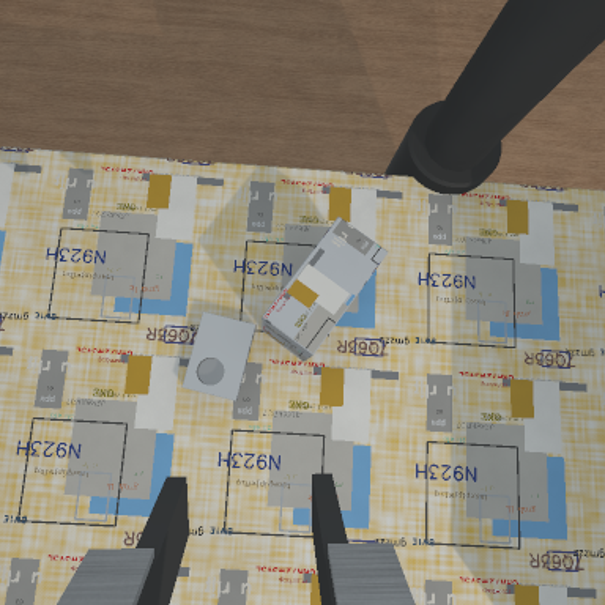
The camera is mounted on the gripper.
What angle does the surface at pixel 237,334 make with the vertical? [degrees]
90
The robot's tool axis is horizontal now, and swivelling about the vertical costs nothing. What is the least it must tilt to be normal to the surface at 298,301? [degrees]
90
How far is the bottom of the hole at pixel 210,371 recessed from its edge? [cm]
1
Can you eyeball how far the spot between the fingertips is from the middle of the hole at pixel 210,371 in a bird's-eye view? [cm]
7
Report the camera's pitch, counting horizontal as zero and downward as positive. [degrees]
79
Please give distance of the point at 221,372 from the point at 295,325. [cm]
11
